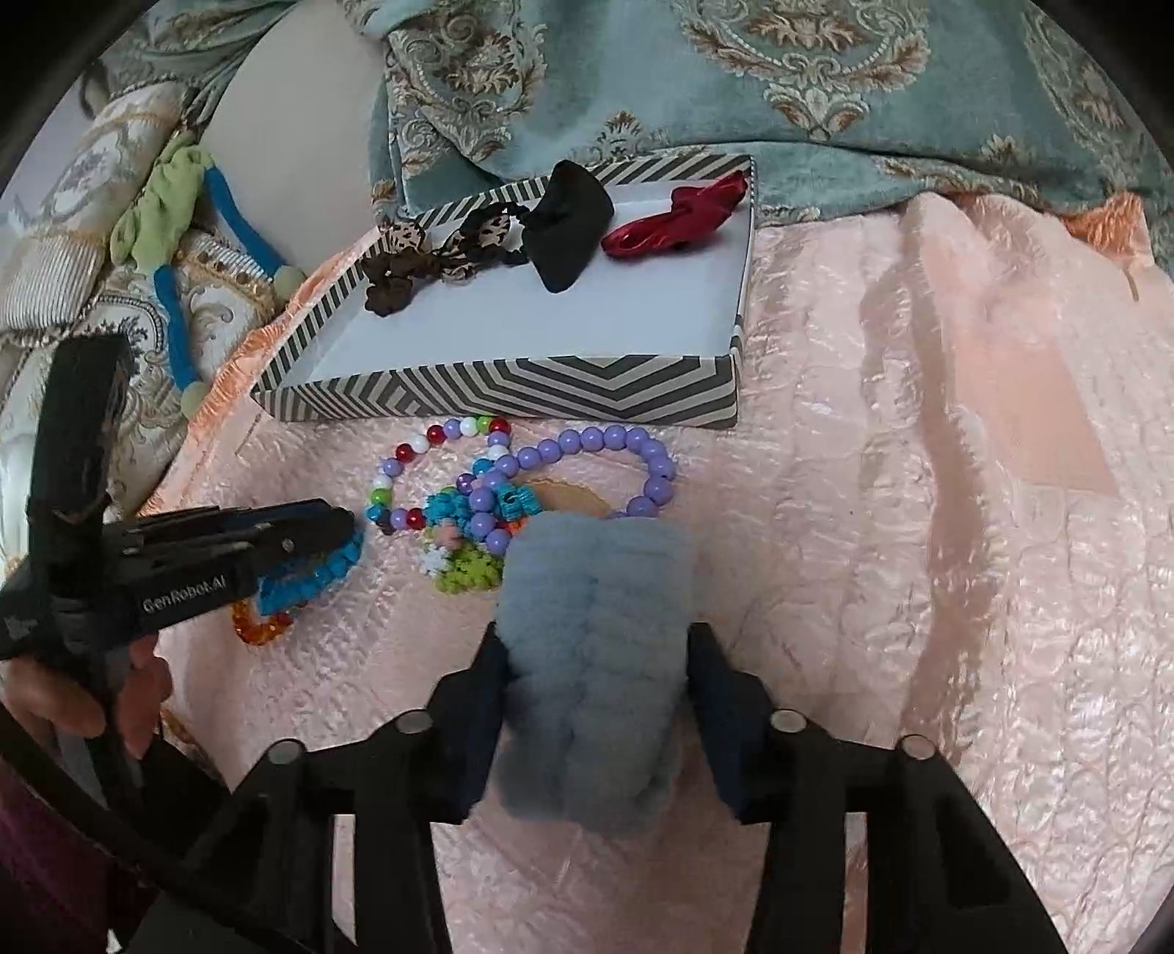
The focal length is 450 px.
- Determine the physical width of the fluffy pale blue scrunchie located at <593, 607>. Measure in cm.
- 4.1 centimeters.
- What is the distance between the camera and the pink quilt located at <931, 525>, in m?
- 0.112 meters.
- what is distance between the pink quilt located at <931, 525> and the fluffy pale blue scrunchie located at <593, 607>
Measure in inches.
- 4.2 inches.
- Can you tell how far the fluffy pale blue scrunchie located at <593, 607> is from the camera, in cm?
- 10.5 centimeters.
